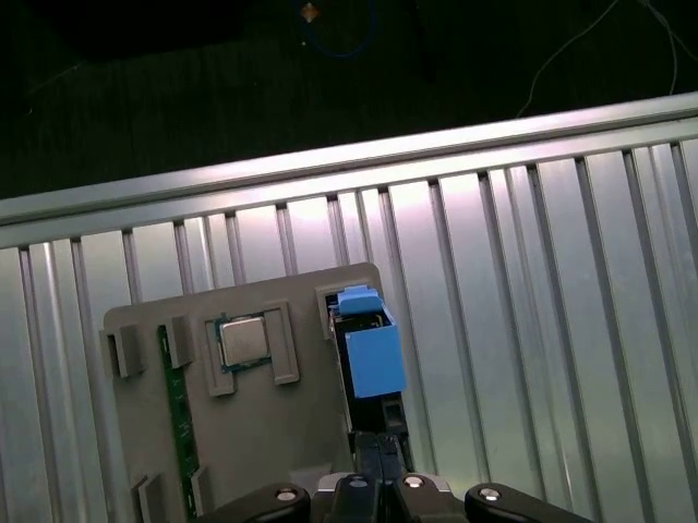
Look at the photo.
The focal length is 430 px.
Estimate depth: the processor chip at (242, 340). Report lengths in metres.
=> Around 0.304 metres.
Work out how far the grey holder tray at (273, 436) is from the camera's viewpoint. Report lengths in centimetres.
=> Roughly 31.1 centimetres.
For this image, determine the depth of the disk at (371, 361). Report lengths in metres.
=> Maybe 0.168 metres.
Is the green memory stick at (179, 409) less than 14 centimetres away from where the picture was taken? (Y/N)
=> N
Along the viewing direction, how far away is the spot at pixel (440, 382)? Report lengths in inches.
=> Approximately 12.8 inches.
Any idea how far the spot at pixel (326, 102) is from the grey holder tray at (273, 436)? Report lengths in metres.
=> Looks like 0.997 metres.
